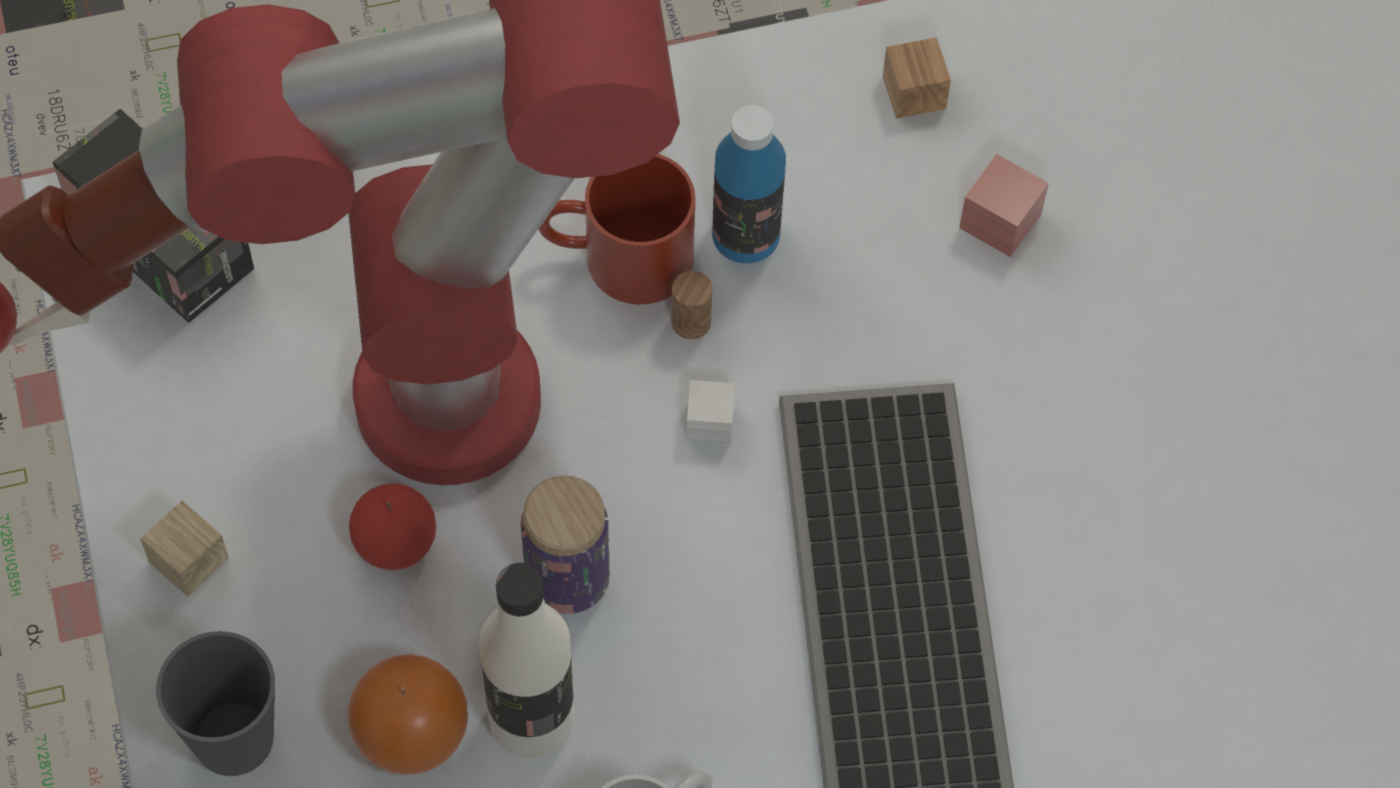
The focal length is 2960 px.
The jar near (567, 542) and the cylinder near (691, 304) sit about 0.24 meters from each other.
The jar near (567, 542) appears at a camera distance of 2.01 meters.
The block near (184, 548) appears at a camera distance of 2.09 meters.
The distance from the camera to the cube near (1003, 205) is 2.22 meters.
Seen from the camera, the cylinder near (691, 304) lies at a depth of 2.17 meters.
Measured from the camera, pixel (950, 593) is 2.11 meters away.
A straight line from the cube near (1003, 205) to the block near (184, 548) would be 0.66 meters long.
